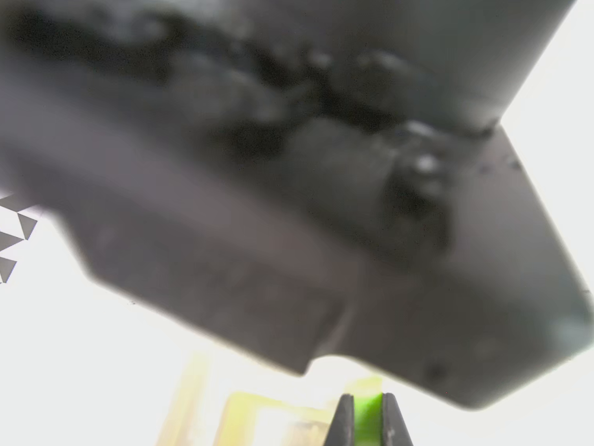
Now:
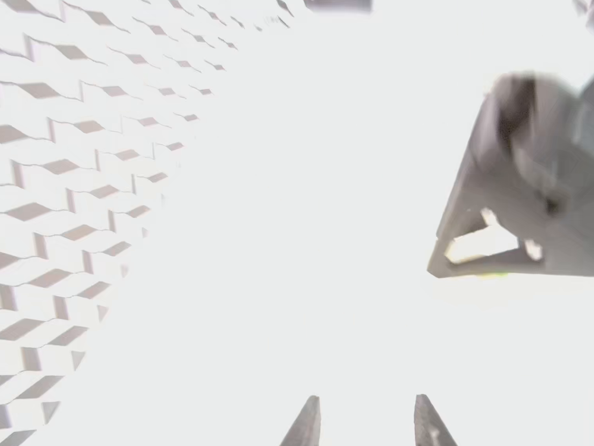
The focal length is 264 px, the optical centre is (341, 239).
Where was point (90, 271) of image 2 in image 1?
out of view
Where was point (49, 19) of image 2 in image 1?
out of view
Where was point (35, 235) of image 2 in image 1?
out of view
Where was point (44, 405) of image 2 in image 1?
out of view
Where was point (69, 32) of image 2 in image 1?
out of view
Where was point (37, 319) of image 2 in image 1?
out of view
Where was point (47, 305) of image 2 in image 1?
out of view
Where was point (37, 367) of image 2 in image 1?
out of view
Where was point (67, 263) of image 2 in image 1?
out of view
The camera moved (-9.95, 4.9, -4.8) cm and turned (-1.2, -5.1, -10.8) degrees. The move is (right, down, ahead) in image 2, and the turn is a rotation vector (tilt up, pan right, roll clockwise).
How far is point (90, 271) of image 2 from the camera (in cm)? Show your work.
In image 1: out of view, so can't triangulate
Depth by eye: about 33.7 cm
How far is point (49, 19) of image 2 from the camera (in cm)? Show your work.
In image 1: out of view, so can't triangulate
Depth by eye: about 27.6 cm
